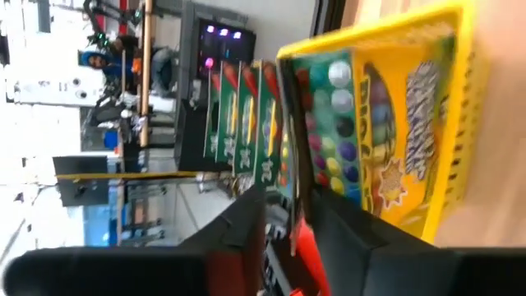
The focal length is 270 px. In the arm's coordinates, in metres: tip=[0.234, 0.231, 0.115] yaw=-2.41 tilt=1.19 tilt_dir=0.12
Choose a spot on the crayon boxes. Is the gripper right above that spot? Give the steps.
Crayon boxes: at (268, 127)
Where the gripper would land: (289, 196)
Gap right in the picture ≈ -0.001 m
Gap up in the picture ≈ 0.029 m
Picture right, in the arm's axes = (cos(yaw), sin(yaw)) = (cos(-2.41), sin(-2.41)) = (-0.744, -0.668)
Picture up, in the arm's axes = (-sin(yaw), cos(yaw)) = (0.668, -0.744)
Move = gap right * picture right + gap up * picture up = -0.001 * (-0.744, -0.668) + 0.029 * (0.668, -0.744) = (0.020, -0.021) m
Target = tip + move = (0.234, 0.231) + (0.020, -0.021) = (0.254, 0.210) m
Distance to move = sqrt(0.020^2 + (-0.021)^2) = 0.029 m
Lined up (within 0.02 m)? 0.029 >= 0.02, so no
